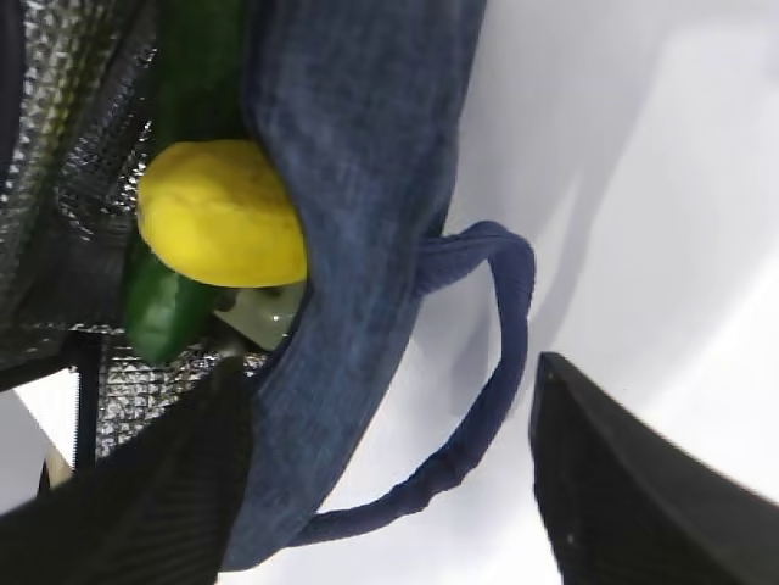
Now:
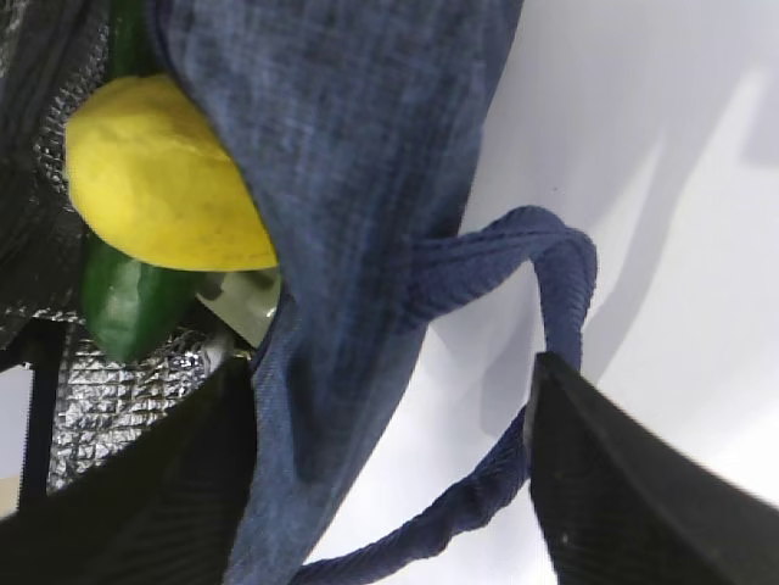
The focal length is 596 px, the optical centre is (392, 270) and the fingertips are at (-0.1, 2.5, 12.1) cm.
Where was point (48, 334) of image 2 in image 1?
[86, 344]
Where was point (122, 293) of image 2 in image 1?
[161, 302]
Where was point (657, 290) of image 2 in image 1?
[583, 288]
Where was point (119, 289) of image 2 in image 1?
[159, 299]
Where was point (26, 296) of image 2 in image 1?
[63, 314]
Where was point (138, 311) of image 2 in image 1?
[173, 317]
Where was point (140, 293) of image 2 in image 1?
[177, 301]
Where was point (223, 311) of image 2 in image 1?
[235, 320]
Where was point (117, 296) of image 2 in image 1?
[156, 305]
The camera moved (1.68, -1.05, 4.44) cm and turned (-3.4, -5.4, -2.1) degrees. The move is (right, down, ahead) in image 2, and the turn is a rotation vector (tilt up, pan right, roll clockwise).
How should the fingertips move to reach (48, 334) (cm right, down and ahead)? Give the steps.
Match in image 1: (86, 344)
Lens distortion: small
Corrected for the turn = (86, 344) rotated by (3.4, 5.4, 2.1) degrees = (153, 296)
Parallax in x = 153 − 48 = 105 px
Pixels from centre = 153 − 392 = -239 px
Depth = (focal length × move right − pixels from centre × move ahead) ÷ parallax = (596 × 1.68 − (-239) × 4.44) ÷ 105 = (1001.28 − (-1061.16)) ÷ 105 = 2062.44 ÷ 105 = 19.6 cm
Right of the camera = (x − centre x) × depth ÷ focal length = (48 − 392) × 19.6 ÷ 596 = -11.3 cm
Down from the camera = (y − centre y) × depth ÷ focal length = (334 − 270) × 19.6 ÷ 596 = 2.1 cm
From the fingertips = (right, down, depth) − fingertips = (-11.3, 2.1, 19.6) − (-0.1, 2.5, 12.1) = (-11.2, -0.4, 7.5) cm
Is that point where the fingertips would close? no
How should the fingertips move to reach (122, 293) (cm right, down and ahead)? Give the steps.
Match in image 1: (161, 302)
Lens distortion: small
Corrected for the turn = (161, 302) rotated by (3.4, 5.4, 2.1) degrees = (223, 259)
Parallax in x = 223 − 122 = 101 px
Pixels from centre = 223 − 392 = -169 px
Depth = (focal length × move right − pixels from centre × move ahead) ÷ parallax = (596 × 1.68 − (-169) × 4.44) ÷ 101 = (1001.28 − (-750.36)) ÷ 101 = 1751.64 ÷ 101 = 17.3 cm
Right of the camera = (x − centre x) × depth ÷ focal length = (122 − 392) × 17.3 ÷ 596 = -7.8 cm
Down from the camera = (y − centre y) × depth ÷ focal length = (293 − 270) × 17.3 ÷ 596 = 0.7 cm
From the fingertips = (right, down, depth) − fingertips = (-7.8, 0.7, 17.3) − (-0.1, 2.5, 12.1) = (-7.7, -1.8, 5.2) cm
Is that point where the fingertips would close? no
